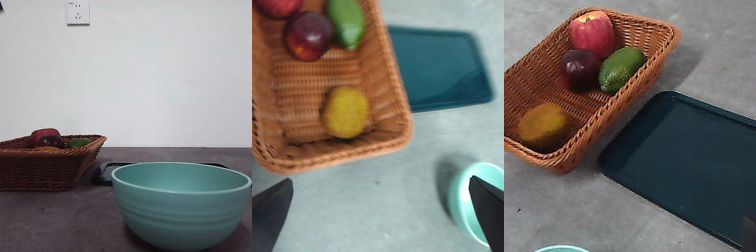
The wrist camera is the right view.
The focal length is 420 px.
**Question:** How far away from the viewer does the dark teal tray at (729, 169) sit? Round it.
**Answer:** 50 centimetres

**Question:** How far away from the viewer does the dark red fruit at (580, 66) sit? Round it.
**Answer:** 58 centimetres

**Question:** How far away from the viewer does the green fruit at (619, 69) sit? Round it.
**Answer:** 57 centimetres

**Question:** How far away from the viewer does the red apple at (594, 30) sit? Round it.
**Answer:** 62 centimetres

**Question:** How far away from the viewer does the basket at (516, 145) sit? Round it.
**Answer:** 49 centimetres

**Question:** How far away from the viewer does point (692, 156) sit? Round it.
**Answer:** 52 centimetres

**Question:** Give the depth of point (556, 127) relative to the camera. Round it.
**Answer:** 53 centimetres

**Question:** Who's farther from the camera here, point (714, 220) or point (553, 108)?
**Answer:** Point (553, 108)

